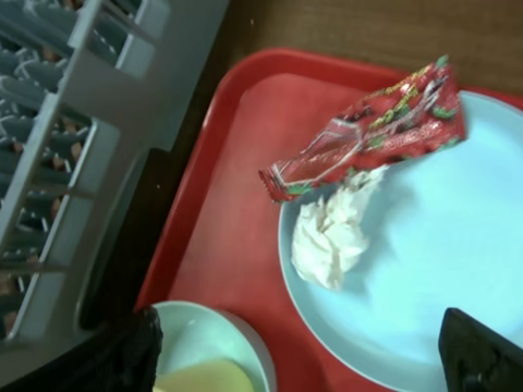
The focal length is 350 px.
To bring the red foil wrapper within the gripper's grasp, should the gripper travel toward the camera image's right side?
Options: no | yes
yes

If you faced the camera, which of your ears, left or right, would be farther from the red foil wrapper?
Options: right | left
right

